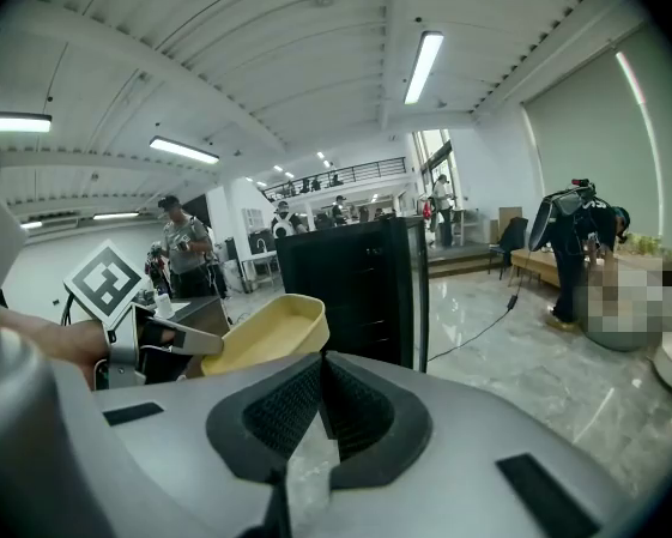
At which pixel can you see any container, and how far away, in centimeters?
[270, 327], 27.2 centimetres
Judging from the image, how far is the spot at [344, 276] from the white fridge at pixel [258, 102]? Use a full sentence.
There isn't a white fridge in this view.
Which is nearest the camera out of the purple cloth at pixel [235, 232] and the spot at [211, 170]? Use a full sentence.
I don't see a purple cloth.
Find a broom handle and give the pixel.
This photo doesn't show any broom handle.
